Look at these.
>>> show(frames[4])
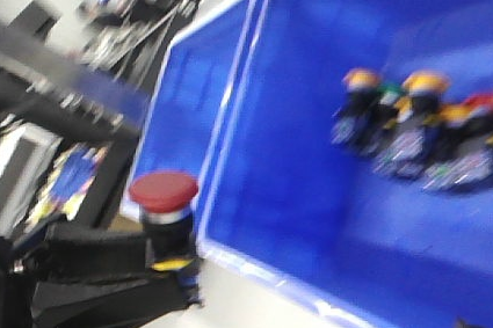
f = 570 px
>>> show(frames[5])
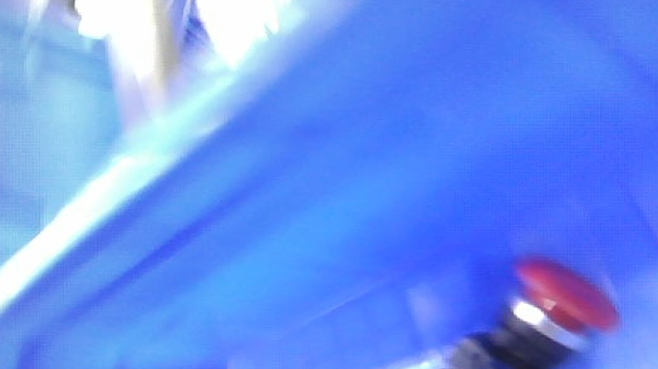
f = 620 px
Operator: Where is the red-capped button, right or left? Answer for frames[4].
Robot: left
